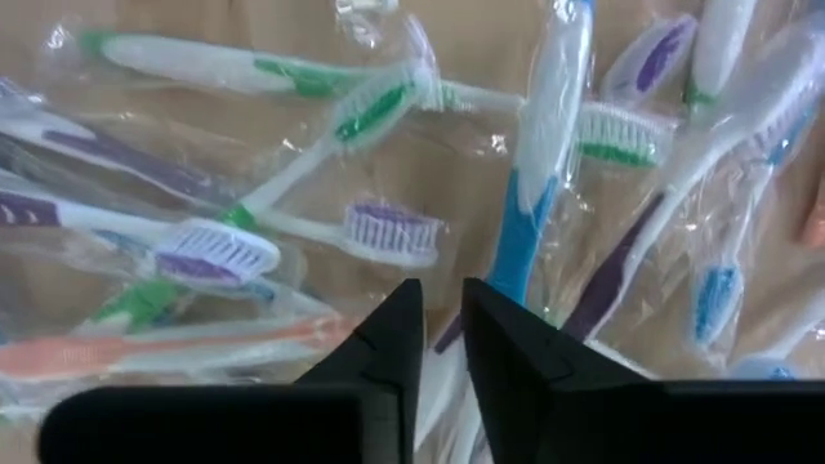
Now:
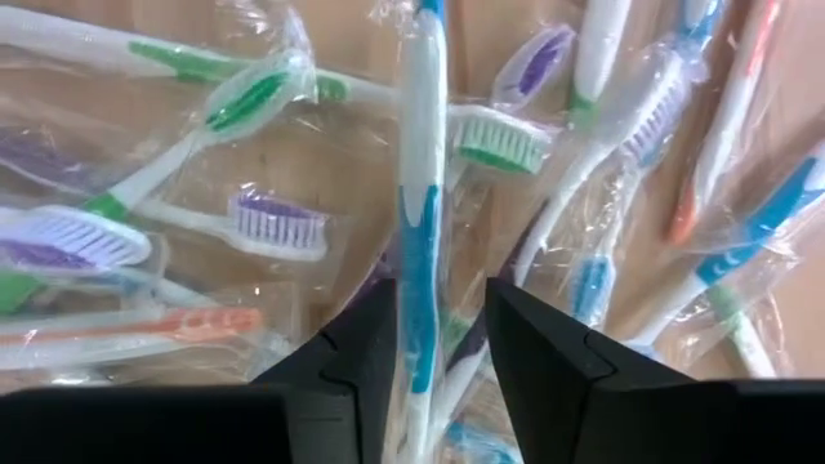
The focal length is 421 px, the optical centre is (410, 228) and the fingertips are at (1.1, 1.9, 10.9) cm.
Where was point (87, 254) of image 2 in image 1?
[231, 266]
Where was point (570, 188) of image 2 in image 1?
[688, 182]
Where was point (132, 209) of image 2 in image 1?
[260, 220]
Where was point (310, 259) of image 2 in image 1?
[423, 265]
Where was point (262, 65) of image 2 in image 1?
[385, 76]
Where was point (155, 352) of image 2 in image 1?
[288, 358]
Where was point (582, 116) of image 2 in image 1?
[701, 111]
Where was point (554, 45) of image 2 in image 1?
[674, 37]
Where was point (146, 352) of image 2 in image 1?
[281, 358]
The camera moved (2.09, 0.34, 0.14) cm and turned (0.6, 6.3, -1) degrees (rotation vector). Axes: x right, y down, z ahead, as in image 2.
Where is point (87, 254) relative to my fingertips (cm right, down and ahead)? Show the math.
Same point in image 1: (231, 266)
Lens distortion: small
Without the rotation = (231, 266) rotated by (-0.6, -6.3, 1) degrees = (172, 269)
Shift in x = 172 − 87 = 85 px
Pixels from centre = 172 − 410 = -238 px
Depth = (focal length × move right − pixels from centre × move ahead) / shift = (421 × 2.09 − (-238) × 0.14) / 85 = (879.89 − (-33.32)) / 85 = 913.21 / 85 = 10.7 cm
Right of the camera = (x − centre x) × depth / focal length = (87 − 410) × 10.7 / 421 = -8.2 cm
Down from the camera = (y − centre y) × depth / focal length = (254 − 228) × 10.7 / 421 = 0.7 cm
From the fingertips = (right, down, depth) − fingertips = (-8.2, 0.7, 10.7) − (1.1, 1.9, 10.9) = (-9.3, -1.2, -0.2) cm
Would closing now pinch that exact spot? no
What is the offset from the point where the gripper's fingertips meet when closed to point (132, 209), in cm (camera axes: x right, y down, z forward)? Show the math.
Same point in image 1: (260, 220)
Lens distortion: small
Without the rotation = (260, 220) rotated by (-0.6, -6.3, 1) degrees = (206, 221)
Shift in x = 206 − 132 = 74 px
Pixels from centre = 206 − 410 = -204 px
Depth = (focal length × move right − pixels from centre × move ahead) / shift = (421 × 2.09 − (-204) × 0.14) / 74 = (879.89 − (-28.56)) / 74 = 908.45 / 74 = 12.3 cm
Right of the camera = (x − centre x) × depth / focal length = (132 − 410) × 12.3 / 421 = -8.1 cm
Down from the camera = (y − centre y) × depth / focal length = (209 − 228) × 12.3 / 421 = -0.6 cm
From the fingertips = (right, down, depth) − fingertips = (-8.1, -0.6, 12.3) − (1.1, 1.9, 10.9) = (-9.2, -2.5, 1.4) cm
Would closing now pinch that exact spot? no
